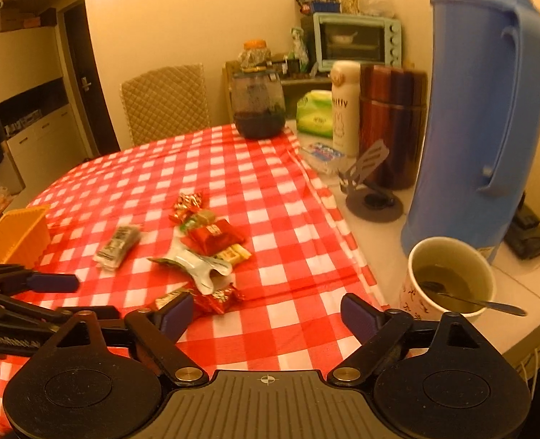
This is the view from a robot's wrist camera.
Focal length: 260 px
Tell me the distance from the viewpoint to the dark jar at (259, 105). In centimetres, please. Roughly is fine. 57 cm
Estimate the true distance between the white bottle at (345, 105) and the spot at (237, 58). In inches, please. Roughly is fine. 43 in
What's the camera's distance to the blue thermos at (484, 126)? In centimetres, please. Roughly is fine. 15 cm
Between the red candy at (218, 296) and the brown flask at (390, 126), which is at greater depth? The brown flask
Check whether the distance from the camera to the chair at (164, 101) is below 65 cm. No
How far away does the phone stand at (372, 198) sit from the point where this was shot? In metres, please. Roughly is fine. 0.39 m
